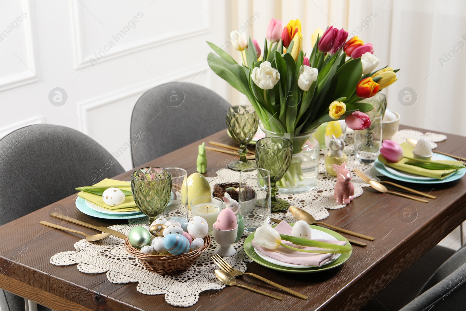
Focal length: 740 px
Prompt: I'd like to know the width of the tulip bouquet. Give it in meters. Roughly is fine.
Response: 0.4m

Prompt: Estimate the actual length of the green dinner plate near (297, 270). Give it in meters. Roughly is fine.
Response: 0.2m

Prompt: What is the longest dimension of the gold fork near (238, 273), in meters? Roughly is fine.
Response: 0.2m

Prompt: Find the real distance, not the image one, between the tulip bouquet near (304, 80) and the pink napkin near (296, 254). Give it in meters. Roughly is fine.
Response: 0.4m

